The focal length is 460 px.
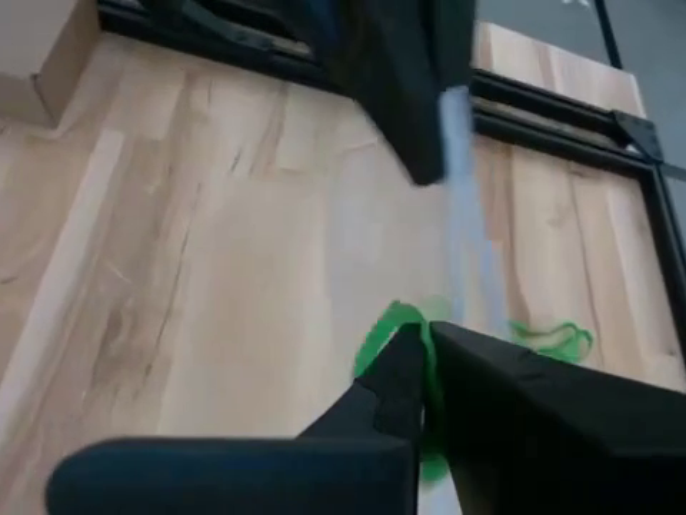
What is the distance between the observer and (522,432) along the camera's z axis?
0.059m

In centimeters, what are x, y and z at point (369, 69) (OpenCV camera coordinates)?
(0.7, -4.5, 11.1)

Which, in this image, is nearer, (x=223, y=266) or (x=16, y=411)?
(x=16, y=411)

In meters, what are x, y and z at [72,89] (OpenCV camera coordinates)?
(-0.206, -0.129, 0.370)

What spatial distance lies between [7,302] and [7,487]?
106 mm

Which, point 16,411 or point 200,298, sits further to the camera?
point 200,298

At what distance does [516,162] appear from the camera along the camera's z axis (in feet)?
1.545

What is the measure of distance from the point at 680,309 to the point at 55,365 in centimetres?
53.1

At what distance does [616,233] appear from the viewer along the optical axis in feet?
1.529

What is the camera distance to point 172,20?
1.286 ft

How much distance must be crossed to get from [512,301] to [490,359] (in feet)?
1.140

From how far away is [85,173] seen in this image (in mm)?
347

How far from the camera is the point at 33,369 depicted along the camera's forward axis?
0.944 feet

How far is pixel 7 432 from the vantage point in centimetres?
27.2

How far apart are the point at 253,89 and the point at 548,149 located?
30.9 cm

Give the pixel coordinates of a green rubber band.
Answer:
[385, 336]

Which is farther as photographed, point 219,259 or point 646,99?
point 646,99

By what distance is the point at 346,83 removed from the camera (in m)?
0.123
